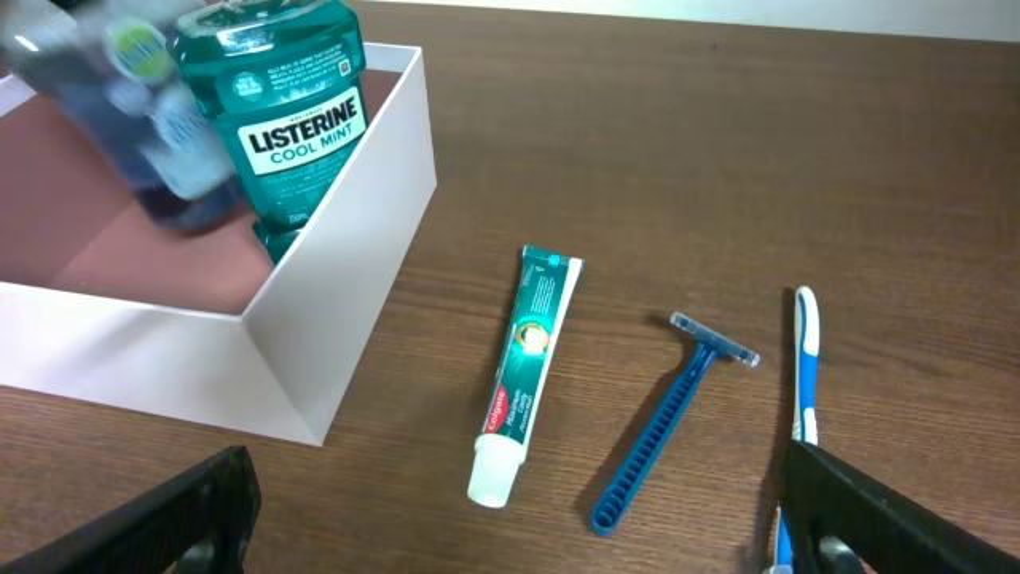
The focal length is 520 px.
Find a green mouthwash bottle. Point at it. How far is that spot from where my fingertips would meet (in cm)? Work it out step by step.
Where the fingertips would meet: pixel (504, 475), depth ≈ 9.5 cm
Green mouthwash bottle: pixel (266, 53), depth ≈ 20.5 cm
Ahead = object depth - fingertip depth = 20.5 - 9.5 = 11.0 cm
Right of the fingertips ≈ -9.5 cm
Down from the fingertips ≈ -12.7 cm
Distance = √(ahead² + right² + down²) = √(11.0² + (-9.5)² + (-12.7)²) = 19.3 cm
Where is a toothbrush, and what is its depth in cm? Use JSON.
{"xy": [805, 310], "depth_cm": 26.7}
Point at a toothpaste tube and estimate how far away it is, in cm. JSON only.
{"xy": [550, 271], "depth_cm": 28.3}
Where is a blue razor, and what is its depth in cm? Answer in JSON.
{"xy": [717, 345], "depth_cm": 25.3}
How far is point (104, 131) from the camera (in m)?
0.237
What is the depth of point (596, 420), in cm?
23.7
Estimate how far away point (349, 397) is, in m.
0.243
